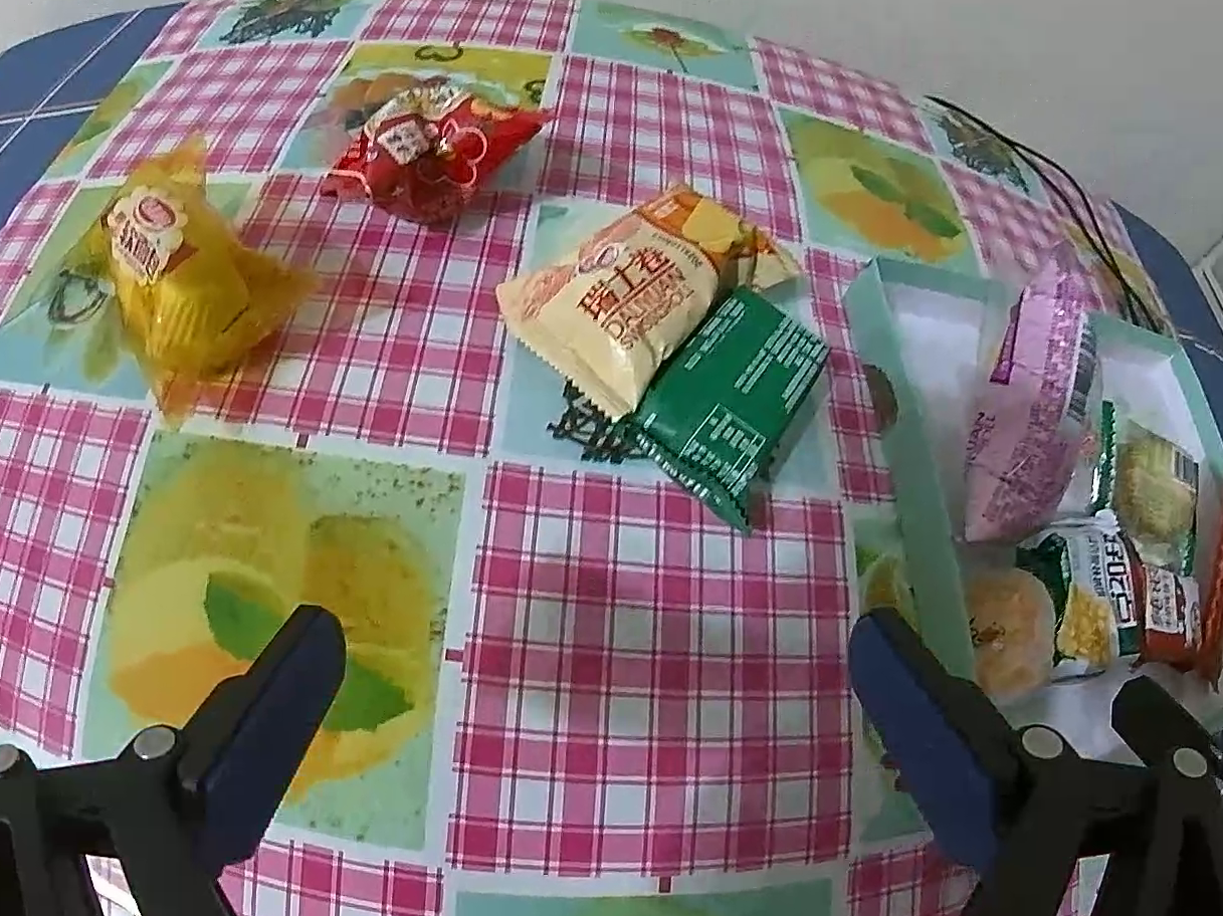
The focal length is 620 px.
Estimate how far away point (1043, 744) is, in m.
0.060
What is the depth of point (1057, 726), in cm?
17.8
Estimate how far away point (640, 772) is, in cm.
15.9
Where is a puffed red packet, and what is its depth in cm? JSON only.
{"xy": [425, 153], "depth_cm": 20.5}
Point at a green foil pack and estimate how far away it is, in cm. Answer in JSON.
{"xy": [716, 416], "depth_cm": 18.7}
